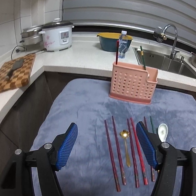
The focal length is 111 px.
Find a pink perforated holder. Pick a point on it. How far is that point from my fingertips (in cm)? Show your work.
Where the fingertips would meet: at (105, 123), depth ≈ 13.1 cm
Pink perforated holder: at (133, 83), depth ≈ 42.5 cm
Ahead = object depth − fingertip depth = 42.5 − 13.1 = 29.4 cm
Right of the fingertips ≈ 10.6 cm
Down from the fingertips ≈ -7.6 cm
Straight-line distance = √(ahead² + right² + down²) = √(29.4² + 10.6² + (-7.6)²) = 32.2 cm
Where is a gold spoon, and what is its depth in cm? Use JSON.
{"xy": [125, 134], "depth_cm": 32.5}
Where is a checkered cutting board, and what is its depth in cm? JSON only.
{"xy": [12, 74], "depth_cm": 42.3}
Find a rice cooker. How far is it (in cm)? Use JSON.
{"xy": [57, 36], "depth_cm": 66.3}
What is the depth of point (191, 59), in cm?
94.8
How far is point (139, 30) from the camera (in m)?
0.922
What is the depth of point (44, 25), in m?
0.615
